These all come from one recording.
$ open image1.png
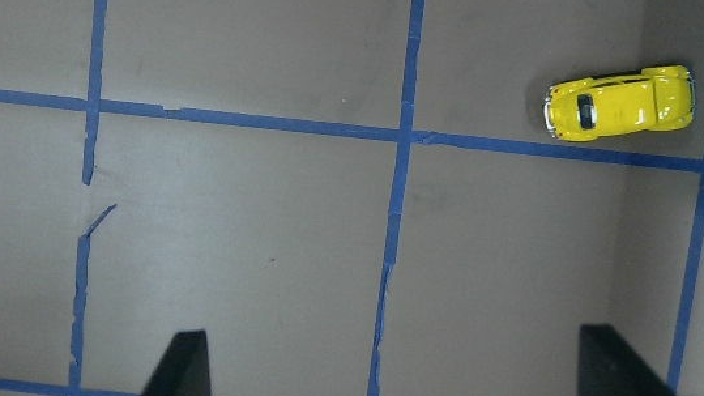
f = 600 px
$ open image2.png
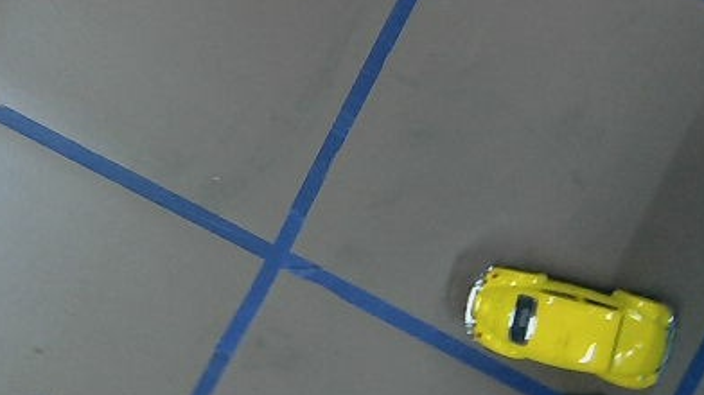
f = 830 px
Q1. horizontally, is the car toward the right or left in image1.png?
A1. right

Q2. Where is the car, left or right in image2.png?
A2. right

